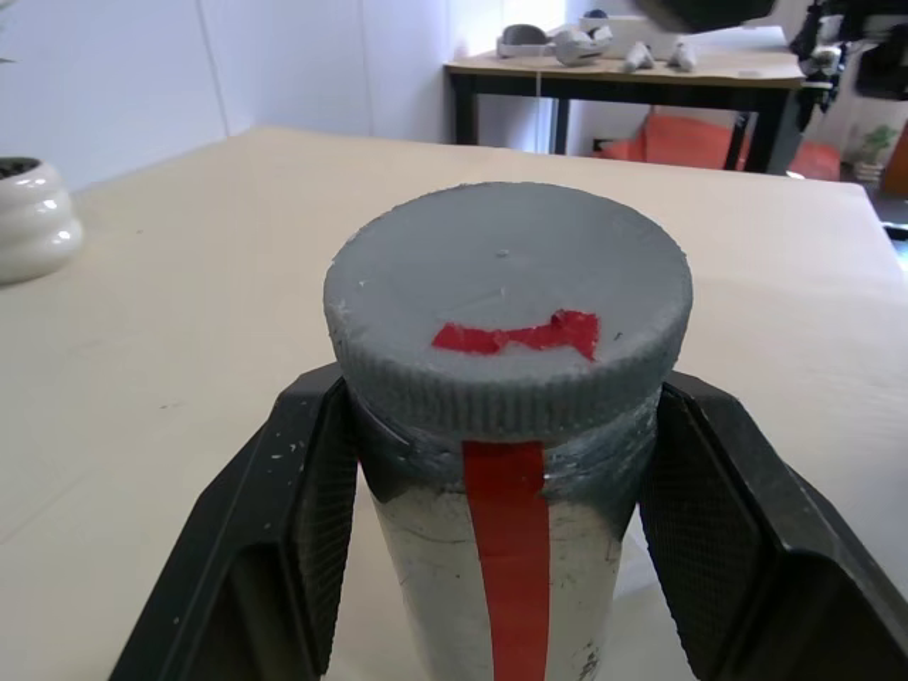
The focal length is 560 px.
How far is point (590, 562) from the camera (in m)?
0.078
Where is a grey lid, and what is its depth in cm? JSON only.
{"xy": [497, 254], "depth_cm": 7.5}
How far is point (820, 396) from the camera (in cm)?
29.8
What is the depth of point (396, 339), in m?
0.062
